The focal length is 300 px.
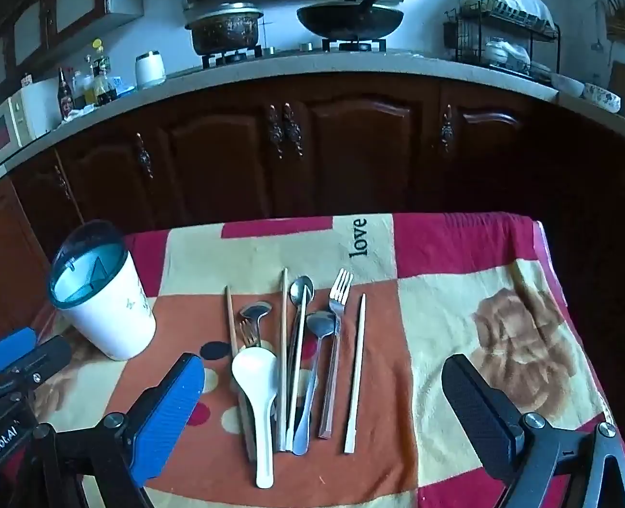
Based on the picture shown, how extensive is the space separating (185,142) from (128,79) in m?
0.81

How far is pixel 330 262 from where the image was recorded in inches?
15.59

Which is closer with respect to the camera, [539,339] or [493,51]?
[539,339]

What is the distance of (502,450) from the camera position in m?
0.06

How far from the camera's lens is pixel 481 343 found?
0.947 ft

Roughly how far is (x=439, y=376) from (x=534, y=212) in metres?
0.86

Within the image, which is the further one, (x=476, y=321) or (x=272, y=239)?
(x=272, y=239)

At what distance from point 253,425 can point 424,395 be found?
167mm

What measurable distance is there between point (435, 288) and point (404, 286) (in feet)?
0.14

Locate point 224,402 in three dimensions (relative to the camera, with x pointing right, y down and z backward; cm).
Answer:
(-9.1, 14.9, -26.5)

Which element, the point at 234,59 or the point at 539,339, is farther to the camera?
the point at 234,59

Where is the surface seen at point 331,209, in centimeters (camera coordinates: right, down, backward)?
(5.4, -12.8, -85.2)

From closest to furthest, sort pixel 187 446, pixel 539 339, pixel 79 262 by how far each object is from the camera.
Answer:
pixel 187 446, pixel 539 339, pixel 79 262

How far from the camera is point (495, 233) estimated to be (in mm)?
385

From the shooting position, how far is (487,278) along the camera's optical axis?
1.191 feet

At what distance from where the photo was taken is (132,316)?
29.5cm

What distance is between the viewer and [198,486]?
0.19m

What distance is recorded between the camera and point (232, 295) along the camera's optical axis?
387 millimetres

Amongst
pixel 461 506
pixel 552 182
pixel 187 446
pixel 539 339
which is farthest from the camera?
pixel 552 182

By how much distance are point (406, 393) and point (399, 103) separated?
0.67m

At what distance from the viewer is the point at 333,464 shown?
0.21 meters

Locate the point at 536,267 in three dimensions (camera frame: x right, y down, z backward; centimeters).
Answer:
(33.4, 1.4, -35.2)

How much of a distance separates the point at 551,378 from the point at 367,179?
2.192 ft
